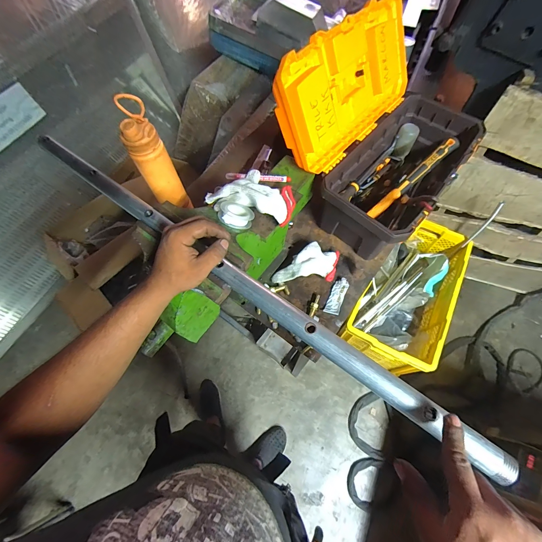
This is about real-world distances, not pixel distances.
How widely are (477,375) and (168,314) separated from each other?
4.635 ft

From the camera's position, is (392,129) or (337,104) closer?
(337,104)

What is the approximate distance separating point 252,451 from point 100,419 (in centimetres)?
65.7

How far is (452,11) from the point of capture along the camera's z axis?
81.9cm

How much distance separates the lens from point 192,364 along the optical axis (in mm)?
1262

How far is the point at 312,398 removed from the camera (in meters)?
1.221

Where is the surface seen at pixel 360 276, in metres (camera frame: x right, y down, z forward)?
(0.215, 0.014, 0.647)

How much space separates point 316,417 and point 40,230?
1573mm

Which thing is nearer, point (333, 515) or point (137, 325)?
point (137, 325)

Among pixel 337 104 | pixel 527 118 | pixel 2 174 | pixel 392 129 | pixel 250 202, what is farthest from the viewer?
pixel 2 174

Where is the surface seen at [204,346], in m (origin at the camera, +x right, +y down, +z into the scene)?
(-0.322, 0.368, 1.304)

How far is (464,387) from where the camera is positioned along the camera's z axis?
1201 mm

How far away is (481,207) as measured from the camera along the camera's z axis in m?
1.122

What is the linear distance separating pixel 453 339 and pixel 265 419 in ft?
3.253

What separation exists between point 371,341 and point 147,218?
2.932ft

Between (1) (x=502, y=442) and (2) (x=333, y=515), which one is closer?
(1) (x=502, y=442)

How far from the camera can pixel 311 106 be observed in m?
0.514

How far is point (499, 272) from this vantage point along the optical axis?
1365 millimetres

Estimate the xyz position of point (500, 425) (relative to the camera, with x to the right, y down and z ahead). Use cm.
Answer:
(85.2, 57.6, 100.1)

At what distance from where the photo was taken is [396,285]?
123.8 centimetres

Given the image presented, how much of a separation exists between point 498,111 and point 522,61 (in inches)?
5.19

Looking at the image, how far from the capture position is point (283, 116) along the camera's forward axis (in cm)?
50.5

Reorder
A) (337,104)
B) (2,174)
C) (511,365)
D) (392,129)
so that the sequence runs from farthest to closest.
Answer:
(511,365) → (2,174) → (392,129) → (337,104)
